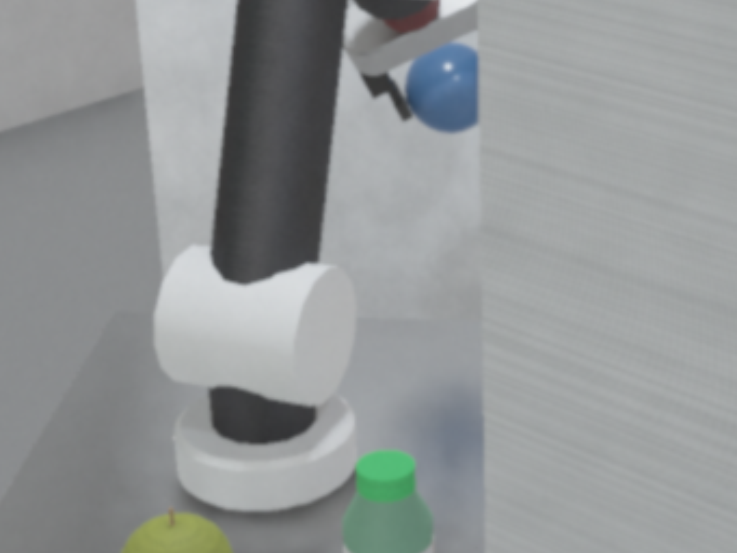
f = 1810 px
Input: Depth order question: does the ball at [444, 89] come after the spot at [731, 420] going away from the camera?
Output: yep
Input: How far is the spot at [253, 154] from where the picture was taken? Round it.
Output: 105 centimetres
Input: how far away is the spot at [349, 22] from the camera in this shot
Round it.
Output: 120 centimetres
Input: Work out whether the spot at [666, 63] or the spot at [48, 545] is the more distant one.
Output: the spot at [48, 545]
Input: the camera and the spot at [310, 303] more than 40 centimetres apart?
Output: yep
Input: What's the distance between the spot at [253, 154] and the ball at [444, 89]? Round it.
Output: 27 centimetres
Input: How far would I have to move to get from the spot at [48, 545] to the spot at [310, 303] in a straight line? Round it.
Output: 21 centimetres
